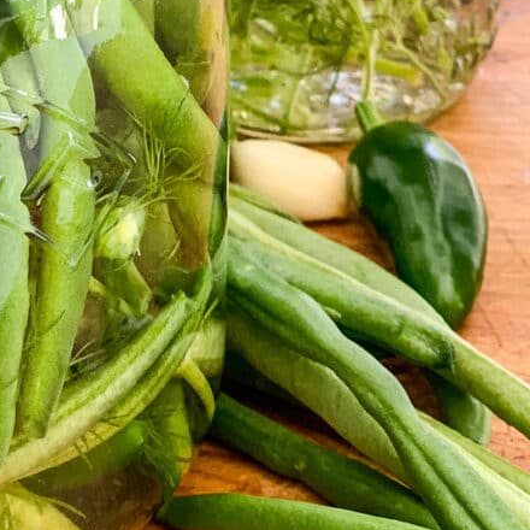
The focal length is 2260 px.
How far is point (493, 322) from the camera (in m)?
0.41
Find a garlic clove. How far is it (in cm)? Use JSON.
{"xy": [292, 177], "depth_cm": 42.8}
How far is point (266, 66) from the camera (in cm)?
44.9
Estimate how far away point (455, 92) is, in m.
0.47
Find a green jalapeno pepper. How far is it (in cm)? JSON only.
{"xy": [423, 210], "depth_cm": 40.5}
